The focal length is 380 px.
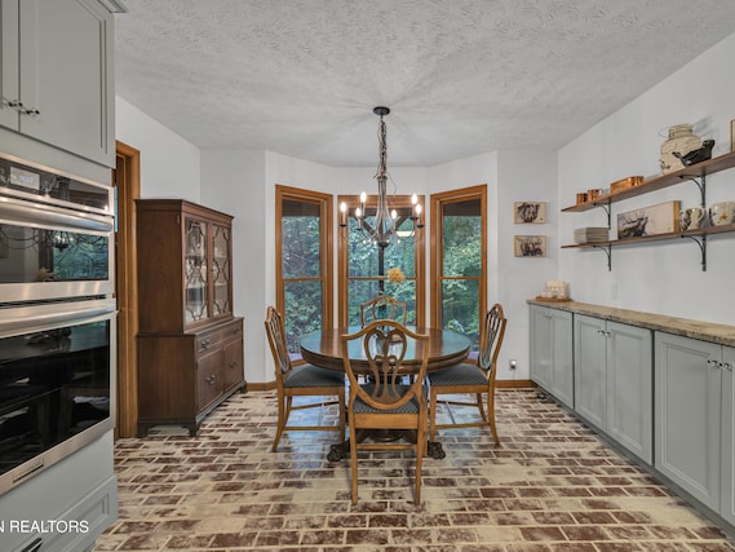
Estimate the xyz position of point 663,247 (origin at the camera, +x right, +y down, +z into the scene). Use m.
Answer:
(2.19, -0.21, 2.74)

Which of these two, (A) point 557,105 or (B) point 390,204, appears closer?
(A) point 557,105

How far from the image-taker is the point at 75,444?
1.64 m

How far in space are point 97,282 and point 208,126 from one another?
2435 mm

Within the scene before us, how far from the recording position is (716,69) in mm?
2282

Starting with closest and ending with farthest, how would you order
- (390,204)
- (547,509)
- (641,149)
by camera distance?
1. (547,509)
2. (641,149)
3. (390,204)

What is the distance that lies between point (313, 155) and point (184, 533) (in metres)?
3.74

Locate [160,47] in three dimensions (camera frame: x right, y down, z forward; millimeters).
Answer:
(-1260, -1401, 2421)

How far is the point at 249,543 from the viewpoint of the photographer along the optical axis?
1931 mm

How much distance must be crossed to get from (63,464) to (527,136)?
13.9 ft

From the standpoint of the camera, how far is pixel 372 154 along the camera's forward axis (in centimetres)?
445

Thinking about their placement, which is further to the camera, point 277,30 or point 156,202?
point 156,202

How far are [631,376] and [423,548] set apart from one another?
1.76 m

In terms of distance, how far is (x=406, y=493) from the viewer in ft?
7.54

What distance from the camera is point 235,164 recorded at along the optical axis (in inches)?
173

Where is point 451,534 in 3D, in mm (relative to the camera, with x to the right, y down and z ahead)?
(428, 1309, 1932)

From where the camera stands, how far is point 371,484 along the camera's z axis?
2414 mm

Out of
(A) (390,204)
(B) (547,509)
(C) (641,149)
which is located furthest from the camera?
(A) (390,204)

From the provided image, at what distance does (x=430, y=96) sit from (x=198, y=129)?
2283mm

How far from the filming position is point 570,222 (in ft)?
13.4

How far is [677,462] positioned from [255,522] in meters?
2.39

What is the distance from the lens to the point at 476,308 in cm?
467

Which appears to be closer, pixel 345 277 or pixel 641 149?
pixel 641 149
